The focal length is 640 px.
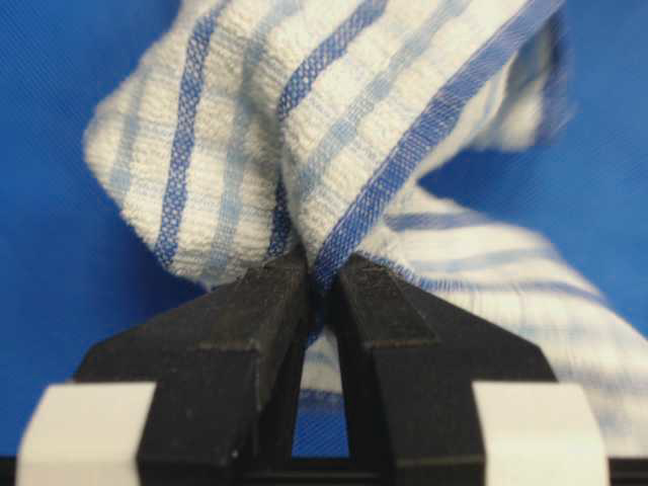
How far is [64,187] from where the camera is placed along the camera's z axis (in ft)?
0.648

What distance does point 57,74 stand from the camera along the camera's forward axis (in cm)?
19.8

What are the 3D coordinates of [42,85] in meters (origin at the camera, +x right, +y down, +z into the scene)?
(-0.083, -0.047, 0.198)

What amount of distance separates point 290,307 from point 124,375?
4.0cm

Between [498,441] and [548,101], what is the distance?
0.132 metres

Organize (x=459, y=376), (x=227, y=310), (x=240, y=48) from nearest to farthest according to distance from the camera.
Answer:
(x=459, y=376)
(x=227, y=310)
(x=240, y=48)

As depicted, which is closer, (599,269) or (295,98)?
(295,98)

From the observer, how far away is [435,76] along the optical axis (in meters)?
0.131

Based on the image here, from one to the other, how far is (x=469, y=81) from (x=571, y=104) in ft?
0.285

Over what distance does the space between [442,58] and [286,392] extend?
0.075m

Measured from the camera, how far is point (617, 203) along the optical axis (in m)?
0.200

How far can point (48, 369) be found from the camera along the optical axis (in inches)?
7.67

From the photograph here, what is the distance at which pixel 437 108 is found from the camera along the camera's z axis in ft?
0.425

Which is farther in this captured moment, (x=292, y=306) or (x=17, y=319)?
(x=17, y=319)

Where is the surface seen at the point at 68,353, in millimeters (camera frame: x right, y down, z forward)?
(-74, 35, 195)

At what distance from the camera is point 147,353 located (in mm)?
92

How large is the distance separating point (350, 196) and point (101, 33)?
115mm

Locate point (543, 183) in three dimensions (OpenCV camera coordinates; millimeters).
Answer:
(72, -17, 200)

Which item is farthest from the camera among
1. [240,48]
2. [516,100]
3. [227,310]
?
[516,100]

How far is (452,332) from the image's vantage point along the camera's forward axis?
9.8cm

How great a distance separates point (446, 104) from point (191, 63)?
2.16 inches

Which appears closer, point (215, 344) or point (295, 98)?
point (215, 344)

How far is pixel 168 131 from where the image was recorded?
0.143 meters
